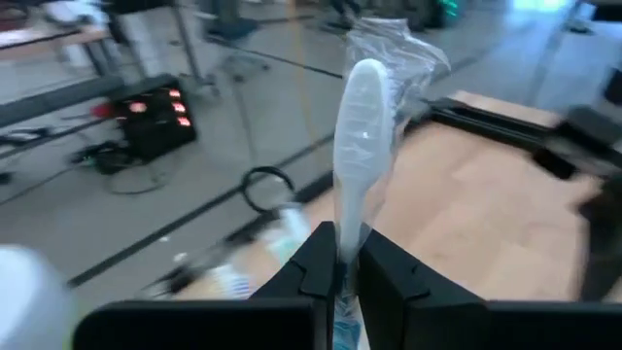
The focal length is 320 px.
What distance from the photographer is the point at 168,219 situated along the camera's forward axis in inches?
67.78

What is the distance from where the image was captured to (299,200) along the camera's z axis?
1.581 feet

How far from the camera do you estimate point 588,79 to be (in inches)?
104.63

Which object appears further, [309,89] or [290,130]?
[309,89]

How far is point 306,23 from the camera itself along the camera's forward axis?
498.3 centimetres

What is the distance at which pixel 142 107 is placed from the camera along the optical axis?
208.4 cm

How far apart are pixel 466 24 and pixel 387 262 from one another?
16.985ft

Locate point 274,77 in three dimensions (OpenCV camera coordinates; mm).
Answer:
(-414, -1070, 3340)

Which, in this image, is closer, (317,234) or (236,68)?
(317,234)

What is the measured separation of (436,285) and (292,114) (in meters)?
2.611

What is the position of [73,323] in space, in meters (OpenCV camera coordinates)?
(-0.128, 0.078, 0.167)

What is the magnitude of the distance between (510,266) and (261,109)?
100.40 inches

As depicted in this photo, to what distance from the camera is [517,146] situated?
0.566m

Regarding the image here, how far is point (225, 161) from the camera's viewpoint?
2127 mm

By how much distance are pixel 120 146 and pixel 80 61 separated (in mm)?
680

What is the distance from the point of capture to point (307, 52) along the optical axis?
3937 mm

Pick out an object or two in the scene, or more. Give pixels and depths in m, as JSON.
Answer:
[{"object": "wrapped white toothbrush", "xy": [359, 116], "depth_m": 0.083}]

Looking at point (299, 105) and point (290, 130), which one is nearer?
point (290, 130)
